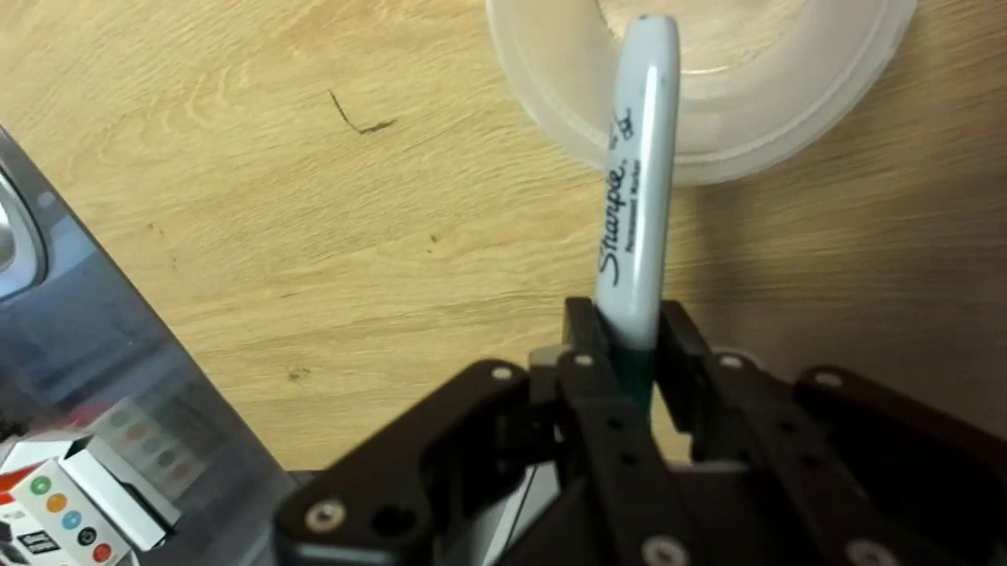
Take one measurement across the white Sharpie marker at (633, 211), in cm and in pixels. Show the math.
Actual span ≈ 1.6 cm
Edge pixels: (605, 209), (668, 215)
Span in the image = √((668 − 605)² + (215 − 209)²) = 63 px
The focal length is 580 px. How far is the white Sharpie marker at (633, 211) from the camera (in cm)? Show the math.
Depth = focal length × actual span / span in the image = 580 × 1.6 / 63 = 14.7 cm
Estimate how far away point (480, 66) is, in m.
0.278
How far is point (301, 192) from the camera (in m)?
0.363
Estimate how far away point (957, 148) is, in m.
0.230
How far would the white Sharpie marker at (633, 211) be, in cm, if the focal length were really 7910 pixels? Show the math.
Depth = focal length × actual span / span in the image = 7910 × 1.6 / 63 = 200.9 cm
